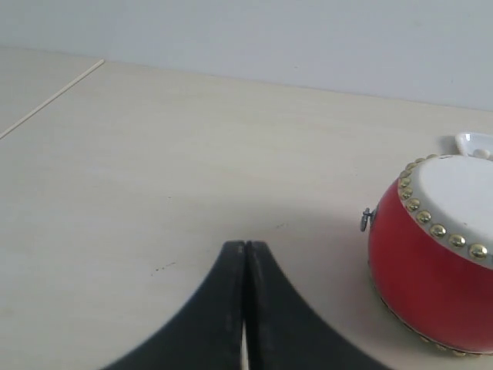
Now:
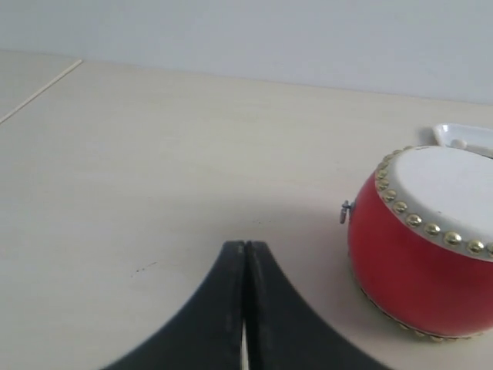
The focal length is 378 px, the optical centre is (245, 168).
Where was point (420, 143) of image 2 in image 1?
[442, 152]
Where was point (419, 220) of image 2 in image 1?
[444, 231]
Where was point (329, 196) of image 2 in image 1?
[348, 204]
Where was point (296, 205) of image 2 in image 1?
[315, 211]
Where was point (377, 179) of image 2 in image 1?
[400, 187]
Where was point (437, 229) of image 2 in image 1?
[463, 241]
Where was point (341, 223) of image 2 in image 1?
[362, 230]
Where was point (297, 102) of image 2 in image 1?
[316, 108]
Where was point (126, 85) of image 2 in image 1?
[146, 88]
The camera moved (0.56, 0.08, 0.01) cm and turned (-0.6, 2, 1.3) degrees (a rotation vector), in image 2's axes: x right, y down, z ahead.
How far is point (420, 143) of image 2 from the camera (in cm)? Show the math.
Same point in image 1: (442, 152)
Lens distortion: small
Corrected for the turn = (442, 152) rotated by (0.6, -2, -1.3) degrees = (425, 144)
Shift in x = 425 − 420 = 5 px, too small to triangulate
Depth ≈ 51.7 cm
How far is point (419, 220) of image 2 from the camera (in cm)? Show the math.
Same point in image 1: (444, 231)
Lens distortion: small
Corrected for the turn = (444, 231) rotated by (0.6, -2, -1.3) degrees = (428, 222)
Shift in x = 428 − 419 = 9 px, too small to triangulate
Depth ≈ 23.7 cm
